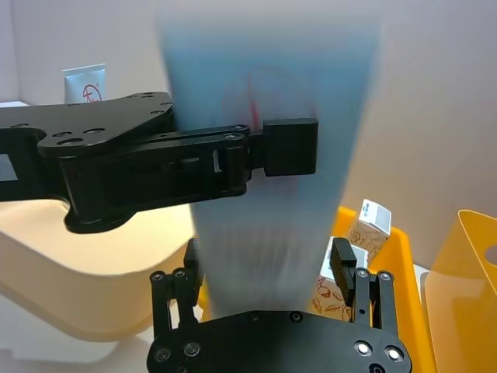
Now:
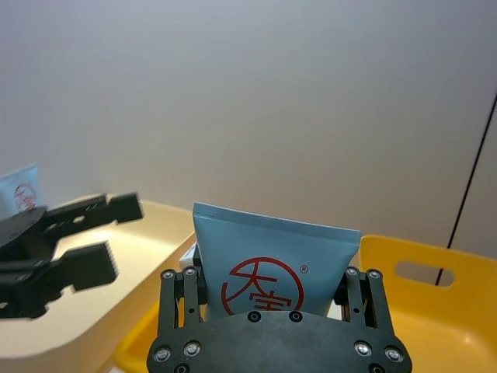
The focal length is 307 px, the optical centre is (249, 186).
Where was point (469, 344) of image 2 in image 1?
out of view
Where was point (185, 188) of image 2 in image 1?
hidden
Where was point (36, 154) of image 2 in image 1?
[92, 62]
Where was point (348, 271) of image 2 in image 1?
on the gripper
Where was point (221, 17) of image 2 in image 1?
out of view
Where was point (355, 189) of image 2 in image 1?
[460, 154]
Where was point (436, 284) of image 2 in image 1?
out of view
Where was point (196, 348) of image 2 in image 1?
on the gripper
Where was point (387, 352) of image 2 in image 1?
on the gripper
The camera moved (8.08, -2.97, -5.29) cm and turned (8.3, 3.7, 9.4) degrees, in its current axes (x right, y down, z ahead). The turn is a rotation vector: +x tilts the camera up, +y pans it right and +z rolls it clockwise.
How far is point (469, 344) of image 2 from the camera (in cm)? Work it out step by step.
In image 1: out of view, so can't triangulate
Depth ~ 41.7 cm
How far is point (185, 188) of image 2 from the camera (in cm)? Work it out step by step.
In image 1: hidden, so can't triangulate
Depth ~ 55.3 cm
